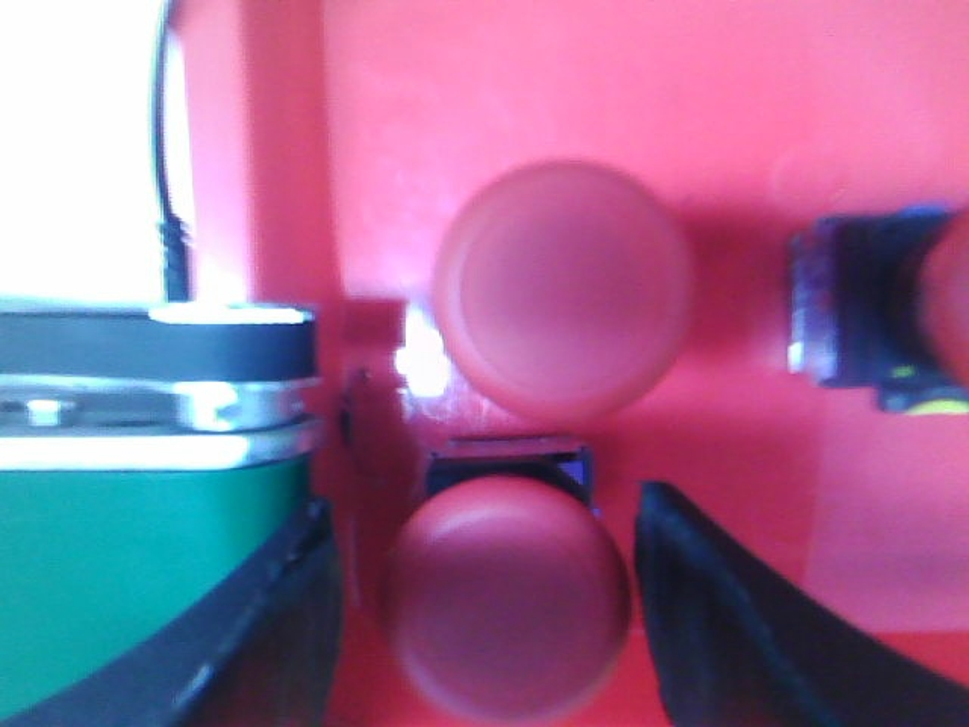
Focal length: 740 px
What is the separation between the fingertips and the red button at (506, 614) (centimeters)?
1 centimeter
